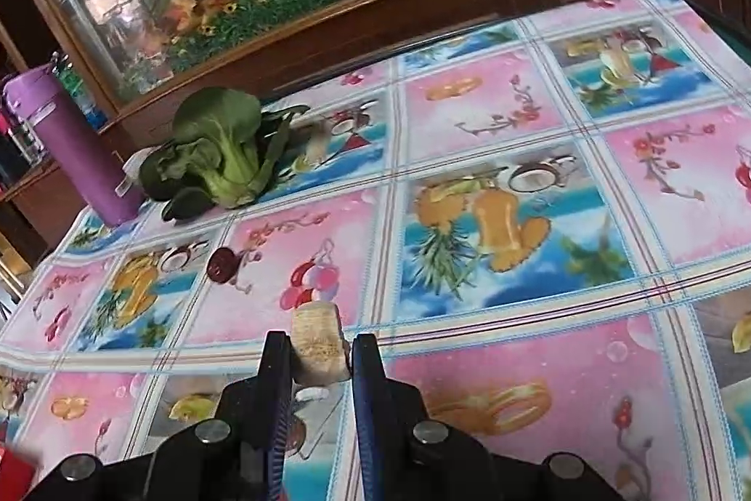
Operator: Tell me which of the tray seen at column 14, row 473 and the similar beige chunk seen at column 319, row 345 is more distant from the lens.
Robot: The tray is deeper.
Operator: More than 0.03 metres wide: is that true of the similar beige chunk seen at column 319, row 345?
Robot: No.
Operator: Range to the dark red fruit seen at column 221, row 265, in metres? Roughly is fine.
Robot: 0.31 metres, roughly.
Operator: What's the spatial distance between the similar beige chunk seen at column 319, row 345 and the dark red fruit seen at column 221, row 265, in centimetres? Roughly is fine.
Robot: Somewhere around 21 centimetres.
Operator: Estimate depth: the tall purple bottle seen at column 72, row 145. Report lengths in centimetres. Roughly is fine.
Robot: Its depth is about 45 centimetres.
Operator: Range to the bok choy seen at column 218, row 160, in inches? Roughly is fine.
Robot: Approximately 14 inches.
